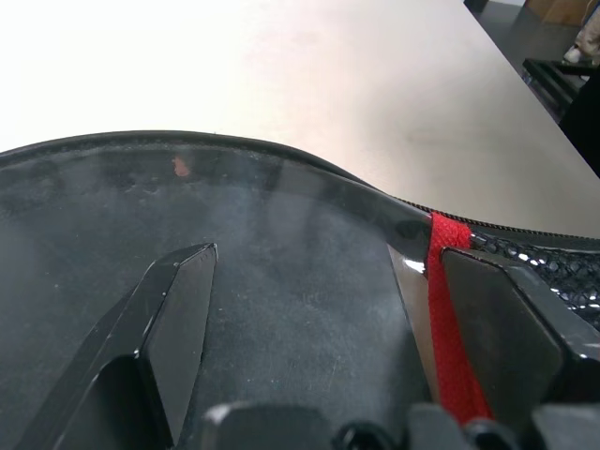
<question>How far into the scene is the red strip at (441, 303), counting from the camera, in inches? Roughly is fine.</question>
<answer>4 in</answer>
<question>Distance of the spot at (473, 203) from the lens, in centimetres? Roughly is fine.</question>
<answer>16 cm</answer>
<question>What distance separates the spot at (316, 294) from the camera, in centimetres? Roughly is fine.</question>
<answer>11 cm</answer>
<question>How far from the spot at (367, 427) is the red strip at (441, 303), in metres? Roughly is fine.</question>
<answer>0.05 m</answer>
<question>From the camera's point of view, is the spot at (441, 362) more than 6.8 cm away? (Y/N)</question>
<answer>Y</answer>
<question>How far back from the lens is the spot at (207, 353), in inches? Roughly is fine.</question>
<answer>4 in</answer>
